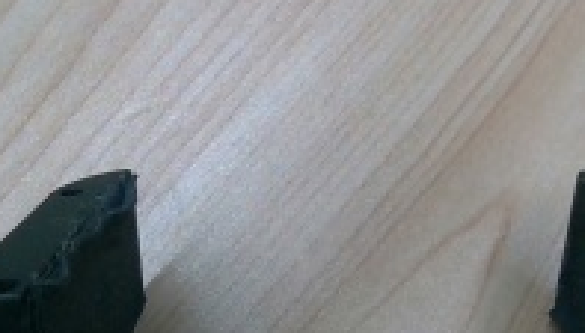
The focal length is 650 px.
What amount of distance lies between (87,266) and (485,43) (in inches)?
3.55

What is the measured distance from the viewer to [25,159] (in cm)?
11.6

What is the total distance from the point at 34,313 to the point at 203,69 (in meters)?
0.073

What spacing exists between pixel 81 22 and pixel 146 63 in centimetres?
1.8

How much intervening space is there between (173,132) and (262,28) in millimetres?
29

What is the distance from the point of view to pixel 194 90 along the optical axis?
0.407ft

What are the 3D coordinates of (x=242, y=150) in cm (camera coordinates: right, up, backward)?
(-0.9, 0.3, -11.7)

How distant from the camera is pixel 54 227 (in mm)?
75

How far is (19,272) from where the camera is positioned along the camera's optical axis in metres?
0.064

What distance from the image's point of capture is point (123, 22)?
13.3 cm

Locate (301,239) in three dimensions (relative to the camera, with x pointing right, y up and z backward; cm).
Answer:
(0.1, -1.2, -10.8)

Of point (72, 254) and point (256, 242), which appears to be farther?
point (256, 242)

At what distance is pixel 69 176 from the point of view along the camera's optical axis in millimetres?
114

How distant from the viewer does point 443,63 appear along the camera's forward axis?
4.99 inches

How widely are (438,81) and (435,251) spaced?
3.5 cm

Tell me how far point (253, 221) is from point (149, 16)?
0.051m

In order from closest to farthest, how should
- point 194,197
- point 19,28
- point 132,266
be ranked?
point 132,266 → point 194,197 → point 19,28

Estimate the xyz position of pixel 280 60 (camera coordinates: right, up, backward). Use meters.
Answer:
(-0.002, 0.020, -0.127)

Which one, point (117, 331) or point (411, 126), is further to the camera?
point (411, 126)

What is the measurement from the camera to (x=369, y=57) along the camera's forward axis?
128 millimetres

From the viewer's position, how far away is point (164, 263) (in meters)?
0.106

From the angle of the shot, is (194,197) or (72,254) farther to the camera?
(194,197)

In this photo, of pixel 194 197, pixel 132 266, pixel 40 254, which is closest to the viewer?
pixel 40 254
